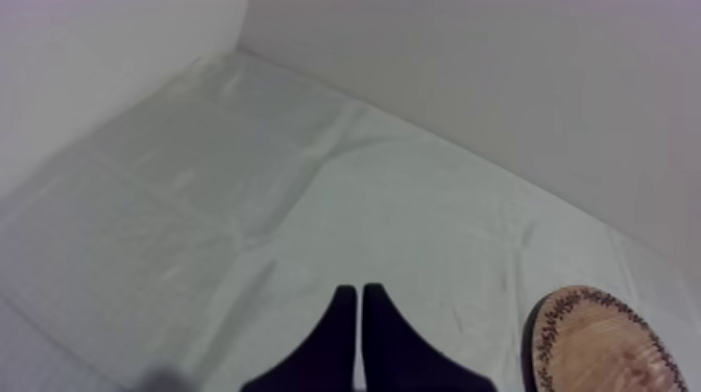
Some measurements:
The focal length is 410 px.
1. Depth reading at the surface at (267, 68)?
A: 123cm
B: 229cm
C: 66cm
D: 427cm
C
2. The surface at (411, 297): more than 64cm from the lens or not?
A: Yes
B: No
B
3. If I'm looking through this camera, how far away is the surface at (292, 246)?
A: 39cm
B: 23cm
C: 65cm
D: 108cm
A
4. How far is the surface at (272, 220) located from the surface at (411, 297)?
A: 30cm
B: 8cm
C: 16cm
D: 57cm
C
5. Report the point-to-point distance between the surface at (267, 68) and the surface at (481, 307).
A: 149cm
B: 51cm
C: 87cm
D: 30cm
B
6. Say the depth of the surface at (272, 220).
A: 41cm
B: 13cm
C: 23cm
A
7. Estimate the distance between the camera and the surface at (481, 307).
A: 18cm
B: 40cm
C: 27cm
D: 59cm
B
